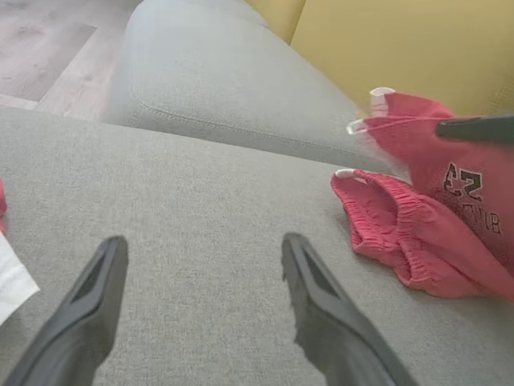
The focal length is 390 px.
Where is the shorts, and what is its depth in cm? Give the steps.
Pixel: (459, 243)
Opposite edges: (438, 296), (490, 143)
Size in the image = √((490 - 438)² + (296 - 143)²) = 162 px
Actual size ≈ 12.1 cm
Distance = focal length × actual size / size in the image = 390 × 12.1 / 162 = 29.1 cm
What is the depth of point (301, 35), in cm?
152.8
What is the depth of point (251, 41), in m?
1.107
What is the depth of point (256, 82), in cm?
76.4
